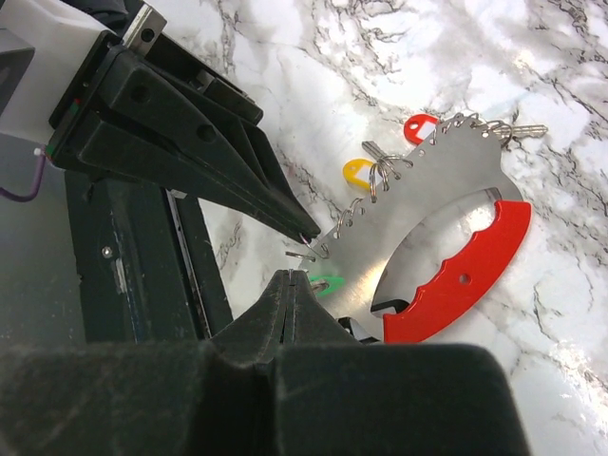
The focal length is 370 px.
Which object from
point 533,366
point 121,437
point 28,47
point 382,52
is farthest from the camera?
point 382,52

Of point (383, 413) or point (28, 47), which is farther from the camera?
point (28, 47)

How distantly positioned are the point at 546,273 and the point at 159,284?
298 mm

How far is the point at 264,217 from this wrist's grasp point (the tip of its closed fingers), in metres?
0.06

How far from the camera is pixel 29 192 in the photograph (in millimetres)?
453

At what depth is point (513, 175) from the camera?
0.753 feet

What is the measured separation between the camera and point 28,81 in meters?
0.14

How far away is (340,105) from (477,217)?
136 mm

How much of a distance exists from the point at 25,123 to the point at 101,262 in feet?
0.80

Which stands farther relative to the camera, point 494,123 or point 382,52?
point 382,52

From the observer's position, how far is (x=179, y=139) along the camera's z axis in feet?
0.56

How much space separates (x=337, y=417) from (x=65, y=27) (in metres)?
0.17

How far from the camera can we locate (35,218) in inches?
17.24

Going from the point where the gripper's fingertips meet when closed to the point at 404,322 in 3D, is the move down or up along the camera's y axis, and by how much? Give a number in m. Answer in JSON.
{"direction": "down", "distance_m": 0.033}

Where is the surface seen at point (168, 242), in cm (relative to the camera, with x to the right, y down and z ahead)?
(-12.7, 1.2, 34.3)

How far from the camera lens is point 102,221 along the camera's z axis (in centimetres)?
38.2

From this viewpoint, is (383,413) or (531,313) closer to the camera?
(383,413)

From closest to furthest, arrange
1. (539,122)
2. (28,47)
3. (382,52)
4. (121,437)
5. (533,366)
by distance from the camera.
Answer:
(121,437) < (28,47) < (533,366) < (539,122) < (382,52)

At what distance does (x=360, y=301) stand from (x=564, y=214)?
12.8cm

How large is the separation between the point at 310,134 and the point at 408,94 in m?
0.08

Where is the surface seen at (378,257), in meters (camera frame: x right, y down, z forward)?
(0.042, 0.016, 0.218)

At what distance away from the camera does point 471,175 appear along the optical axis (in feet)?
0.72

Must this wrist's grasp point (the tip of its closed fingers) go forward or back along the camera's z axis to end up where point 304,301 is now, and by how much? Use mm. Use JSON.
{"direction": "back", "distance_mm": 41}

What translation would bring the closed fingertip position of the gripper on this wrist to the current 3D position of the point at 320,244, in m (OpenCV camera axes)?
(0.014, -0.011, 0.068)

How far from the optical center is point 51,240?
0.41 m

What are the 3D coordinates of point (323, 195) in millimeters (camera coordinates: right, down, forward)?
(13, -26, 283)

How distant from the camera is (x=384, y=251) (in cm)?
21.8
